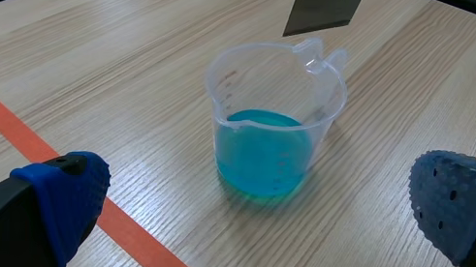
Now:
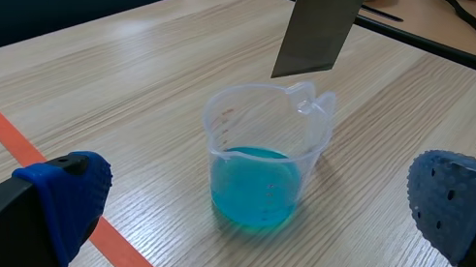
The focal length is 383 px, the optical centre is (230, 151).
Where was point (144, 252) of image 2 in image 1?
[151, 230]
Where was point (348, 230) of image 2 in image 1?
[361, 195]
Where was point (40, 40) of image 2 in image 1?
[15, 1]
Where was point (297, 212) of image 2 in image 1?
[307, 178]
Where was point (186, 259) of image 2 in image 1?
[196, 234]
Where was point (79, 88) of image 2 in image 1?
[65, 54]
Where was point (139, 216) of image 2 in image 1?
[141, 191]
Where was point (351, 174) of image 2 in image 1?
[360, 135]
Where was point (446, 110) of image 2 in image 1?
[454, 62]
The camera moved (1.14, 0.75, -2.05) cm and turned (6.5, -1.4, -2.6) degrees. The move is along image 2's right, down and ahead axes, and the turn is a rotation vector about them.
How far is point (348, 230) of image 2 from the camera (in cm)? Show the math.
In image 1: (361, 195)
Lens distortion: small
Without the rotation = (361, 195) rotated by (-6.5, 1.4, 2.6) degrees = (371, 247)
Shift in x = 371 - 348 = 23 px
Pixels from centre = 371 - 230 = 141 px
Depth = (focal length * move right - pixels from centre * move ahead) / shift = (383 * 1.14 - 141 * (-2.05)) / 23 = (436.62 - (-289.05)) / 23 = 725.67 / 23 = 31.6 cm
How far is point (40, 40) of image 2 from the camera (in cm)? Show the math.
In image 1: (15, 1)
Lens distortion: small
Without the rotation = (15, 1) rotated by (-6.5, 1.4, 2.6) degrees = (41, 42)
Shift in y = 42 - 40 = 2 px, too small to triangulate
Depth ≈ 51.7 cm
